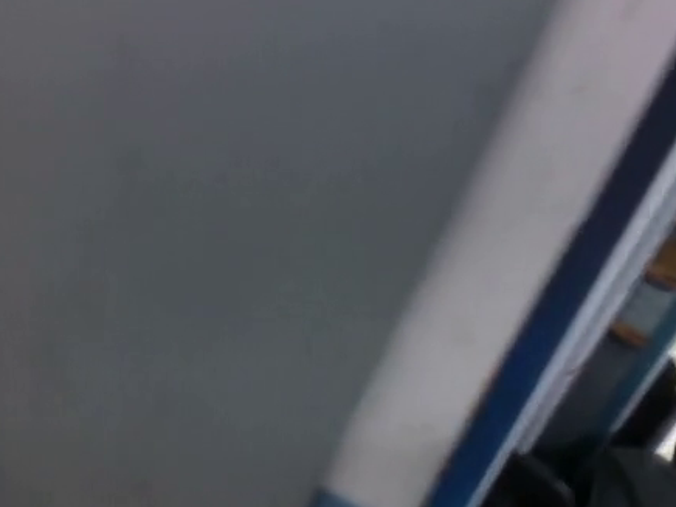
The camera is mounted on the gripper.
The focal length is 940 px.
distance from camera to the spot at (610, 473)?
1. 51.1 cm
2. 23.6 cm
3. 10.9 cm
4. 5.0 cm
3. 10.9 cm
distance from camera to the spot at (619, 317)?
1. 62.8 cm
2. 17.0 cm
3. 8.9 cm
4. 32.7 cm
4. 32.7 cm
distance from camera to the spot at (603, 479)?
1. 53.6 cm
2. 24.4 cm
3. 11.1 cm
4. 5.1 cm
3. 11.1 cm
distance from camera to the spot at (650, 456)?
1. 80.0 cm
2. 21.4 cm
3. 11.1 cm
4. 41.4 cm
3. 11.1 cm
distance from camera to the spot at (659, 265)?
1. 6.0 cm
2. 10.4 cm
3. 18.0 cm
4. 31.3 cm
4. 31.3 cm
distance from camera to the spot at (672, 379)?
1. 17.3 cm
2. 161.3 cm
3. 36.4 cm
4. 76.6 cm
3. 36.4 cm
